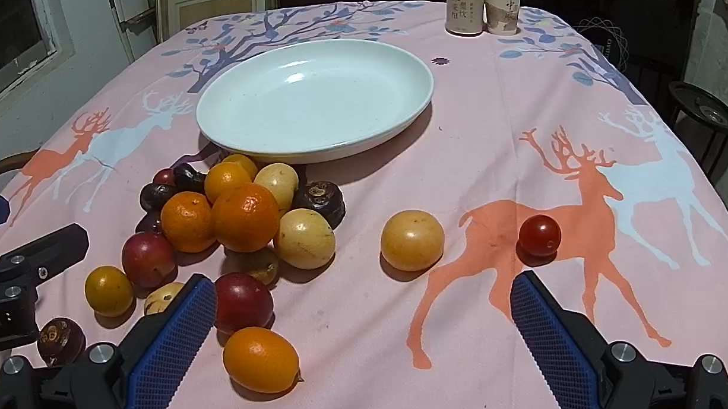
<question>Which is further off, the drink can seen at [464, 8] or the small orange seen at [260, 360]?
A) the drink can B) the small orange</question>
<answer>A</answer>
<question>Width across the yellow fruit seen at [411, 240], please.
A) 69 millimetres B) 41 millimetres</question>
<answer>B</answer>
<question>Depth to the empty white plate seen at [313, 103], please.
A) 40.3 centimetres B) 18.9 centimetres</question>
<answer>A</answer>
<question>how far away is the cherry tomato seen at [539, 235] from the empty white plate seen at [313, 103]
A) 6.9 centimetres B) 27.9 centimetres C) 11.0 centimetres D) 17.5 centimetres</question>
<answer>B</answer>
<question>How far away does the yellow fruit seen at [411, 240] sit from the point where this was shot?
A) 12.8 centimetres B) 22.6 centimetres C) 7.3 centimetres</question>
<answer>B</answer>
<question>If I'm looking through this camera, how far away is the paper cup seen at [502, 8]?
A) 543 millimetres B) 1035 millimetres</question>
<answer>A</answer>
